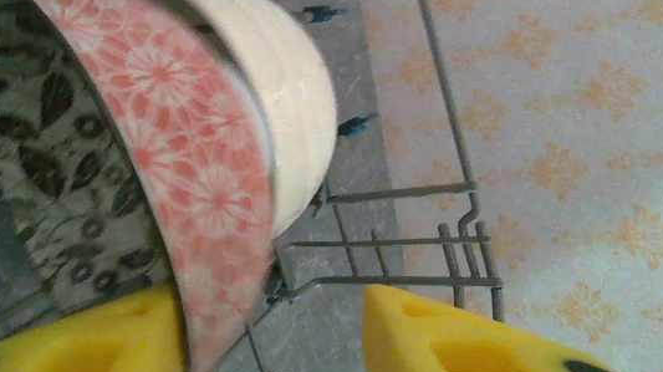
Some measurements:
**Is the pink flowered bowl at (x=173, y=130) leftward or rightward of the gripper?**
Left.

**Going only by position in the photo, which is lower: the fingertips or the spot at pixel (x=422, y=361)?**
The spot at pixel (x=422, y=361).

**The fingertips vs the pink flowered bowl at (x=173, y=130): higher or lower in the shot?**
Lower.

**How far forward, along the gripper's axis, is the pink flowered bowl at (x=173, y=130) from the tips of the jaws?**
9mm.

